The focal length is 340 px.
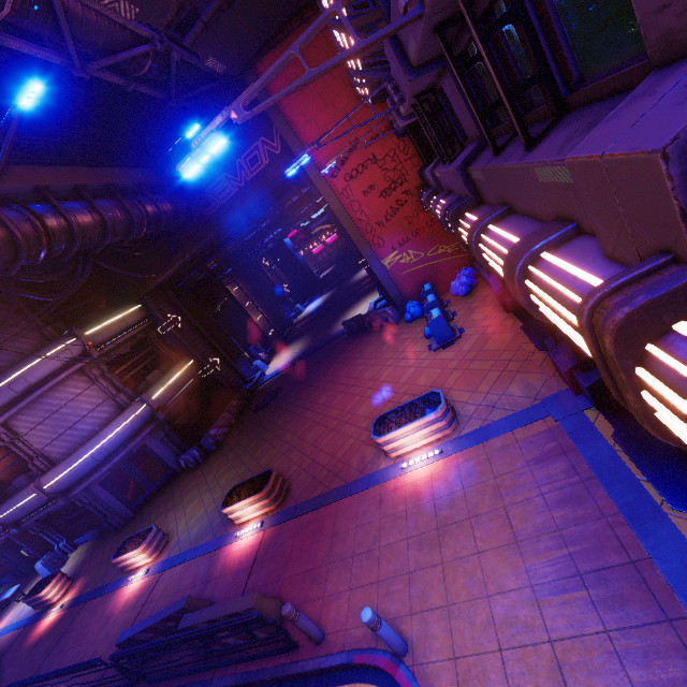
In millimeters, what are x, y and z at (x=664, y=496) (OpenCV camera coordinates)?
(4767, 2268, 5094)

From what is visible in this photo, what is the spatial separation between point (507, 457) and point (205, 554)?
10.1 metres

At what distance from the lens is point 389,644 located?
213 inches

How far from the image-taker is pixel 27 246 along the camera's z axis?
10.1 meters

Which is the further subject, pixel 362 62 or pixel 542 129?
pixel 362 62

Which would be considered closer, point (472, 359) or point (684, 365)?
point (684, 365)

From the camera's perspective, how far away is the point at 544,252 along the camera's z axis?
2.99m

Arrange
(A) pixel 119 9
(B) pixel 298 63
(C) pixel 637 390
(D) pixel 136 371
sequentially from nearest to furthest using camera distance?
(C) pixel 637 390, (A) pixel 119 9, (B) pixel 298 63, (D) pixel 136 371

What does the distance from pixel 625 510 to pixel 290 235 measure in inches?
2142

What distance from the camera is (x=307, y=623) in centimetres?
643

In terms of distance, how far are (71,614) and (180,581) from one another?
284 inches

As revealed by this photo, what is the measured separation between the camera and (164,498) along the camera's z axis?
17.9 m

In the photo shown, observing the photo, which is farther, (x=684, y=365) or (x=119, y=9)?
(x=119, y=9)

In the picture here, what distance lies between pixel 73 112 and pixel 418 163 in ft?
58.8

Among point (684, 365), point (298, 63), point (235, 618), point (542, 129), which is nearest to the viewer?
point (684, 365)

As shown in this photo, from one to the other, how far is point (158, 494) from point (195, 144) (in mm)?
20210

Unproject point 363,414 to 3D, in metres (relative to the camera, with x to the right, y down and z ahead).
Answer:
(0.72, 2.57, 12.39)

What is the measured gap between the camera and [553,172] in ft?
9.09

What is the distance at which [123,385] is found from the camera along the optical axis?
19.1m

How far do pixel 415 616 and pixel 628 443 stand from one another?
187 inches

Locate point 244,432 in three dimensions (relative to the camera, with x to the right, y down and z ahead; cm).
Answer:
(-539, 481, 1866)

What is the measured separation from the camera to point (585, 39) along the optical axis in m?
2.75

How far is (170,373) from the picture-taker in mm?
21234
